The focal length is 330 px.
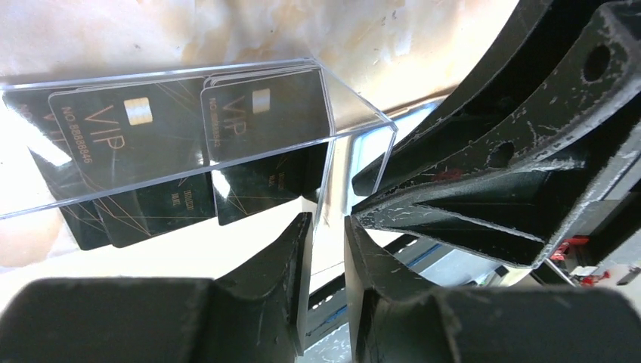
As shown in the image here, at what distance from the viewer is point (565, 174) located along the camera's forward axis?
10.0 centimetres

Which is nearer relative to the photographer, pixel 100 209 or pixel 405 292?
pixel 405 292

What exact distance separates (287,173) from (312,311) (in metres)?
0.263

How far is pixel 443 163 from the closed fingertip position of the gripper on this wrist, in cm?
5.8

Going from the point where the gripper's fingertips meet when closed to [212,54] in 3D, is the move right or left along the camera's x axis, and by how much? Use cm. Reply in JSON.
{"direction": "left", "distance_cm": 4.7}

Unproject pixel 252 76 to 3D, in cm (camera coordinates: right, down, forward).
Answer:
(-3.3, -4.7, 14.7)

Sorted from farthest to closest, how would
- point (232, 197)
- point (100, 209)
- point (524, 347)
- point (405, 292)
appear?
point (232, 197) > point (100, 209) > point (405, 292) > point (524, 347)

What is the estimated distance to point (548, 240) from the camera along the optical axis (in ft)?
0.375

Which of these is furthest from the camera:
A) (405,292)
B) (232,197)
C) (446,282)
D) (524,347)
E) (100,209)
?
(446,282)

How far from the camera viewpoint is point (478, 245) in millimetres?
141

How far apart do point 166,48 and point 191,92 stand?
1.8 cm

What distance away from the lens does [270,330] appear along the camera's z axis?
7.0cm

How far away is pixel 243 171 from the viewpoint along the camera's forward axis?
16.8cm

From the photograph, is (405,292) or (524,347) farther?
(405,292)

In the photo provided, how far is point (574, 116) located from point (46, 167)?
0.530 feet

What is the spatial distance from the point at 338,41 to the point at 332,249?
204 mm

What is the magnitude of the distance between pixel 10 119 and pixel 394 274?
5.27 inches

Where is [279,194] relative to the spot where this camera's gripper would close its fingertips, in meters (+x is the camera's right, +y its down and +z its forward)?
(-0.027, -0.012, 0.042)

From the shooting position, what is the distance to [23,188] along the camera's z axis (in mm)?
112

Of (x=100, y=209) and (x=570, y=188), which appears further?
(x=100, y=209)

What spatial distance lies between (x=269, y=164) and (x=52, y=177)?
0.089m

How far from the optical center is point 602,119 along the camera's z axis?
0.237ft

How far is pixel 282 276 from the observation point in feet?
0.271

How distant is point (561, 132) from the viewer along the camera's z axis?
0.262 feet

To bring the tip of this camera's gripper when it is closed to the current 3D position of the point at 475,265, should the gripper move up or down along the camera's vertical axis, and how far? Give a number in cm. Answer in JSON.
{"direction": "down", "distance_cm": 15.8}

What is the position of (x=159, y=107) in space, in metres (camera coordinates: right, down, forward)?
(-0.066, -0.029, 0.129)

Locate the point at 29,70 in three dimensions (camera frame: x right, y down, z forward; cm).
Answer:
(-9.9, -3.7, 10.8)
